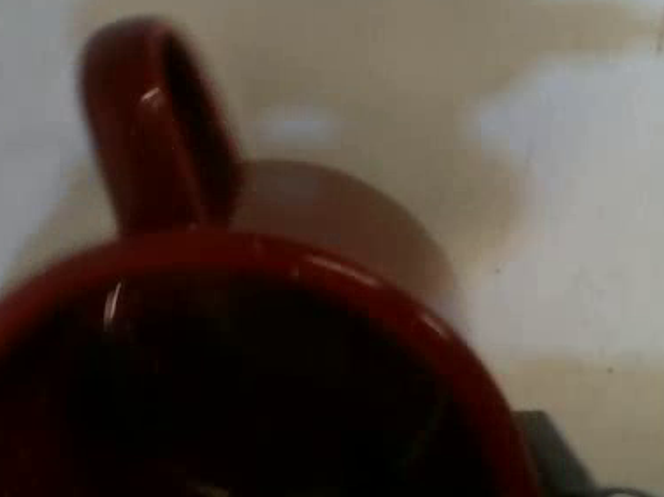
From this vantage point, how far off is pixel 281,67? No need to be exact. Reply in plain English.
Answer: From the viewpoint of this photo, pixel 281,67 is 9 in away.
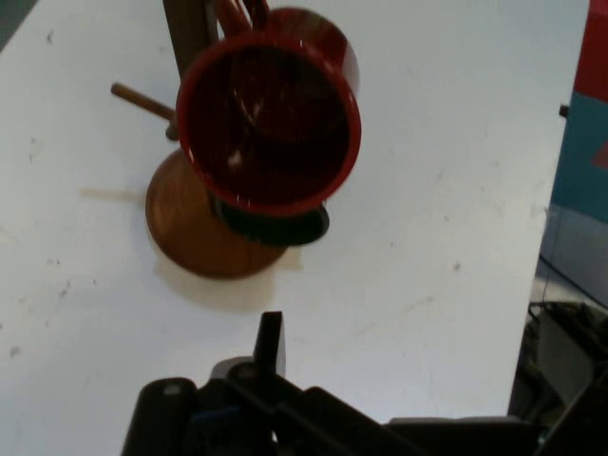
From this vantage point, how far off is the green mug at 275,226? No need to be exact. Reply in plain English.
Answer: From the viewpoint of this photo, the green mug at 275,226 is 18 in away.
